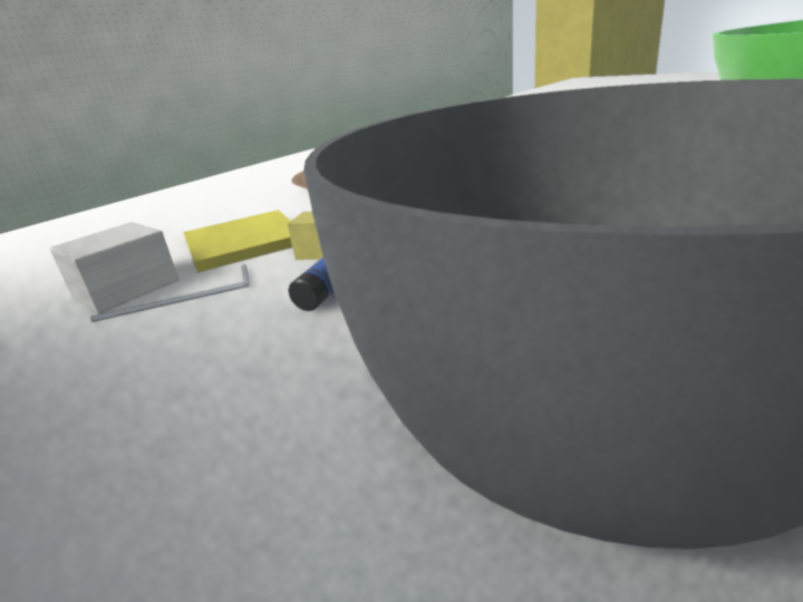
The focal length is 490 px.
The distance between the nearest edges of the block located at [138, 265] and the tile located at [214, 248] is 12 mm.
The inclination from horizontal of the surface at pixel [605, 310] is 88°.
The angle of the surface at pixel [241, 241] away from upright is 90°.
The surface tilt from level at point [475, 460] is 73°.
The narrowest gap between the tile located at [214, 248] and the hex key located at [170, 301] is 14 mm.
